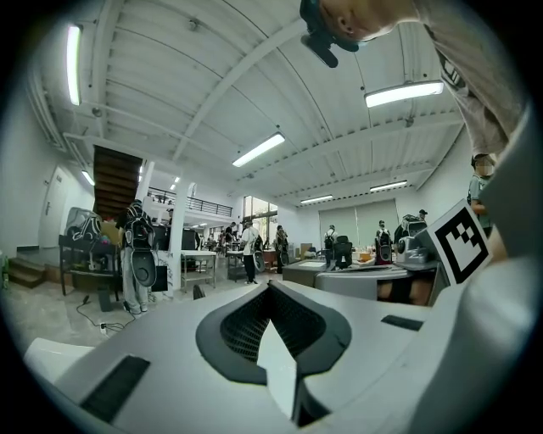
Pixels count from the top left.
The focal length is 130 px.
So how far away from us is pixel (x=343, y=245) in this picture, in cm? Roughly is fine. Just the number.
308
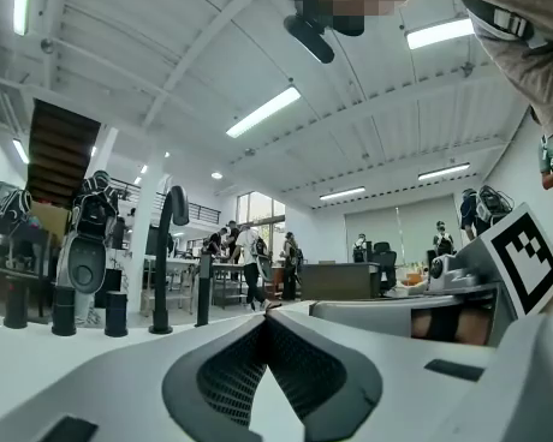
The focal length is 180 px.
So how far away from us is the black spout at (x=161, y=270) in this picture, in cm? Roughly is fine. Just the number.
35
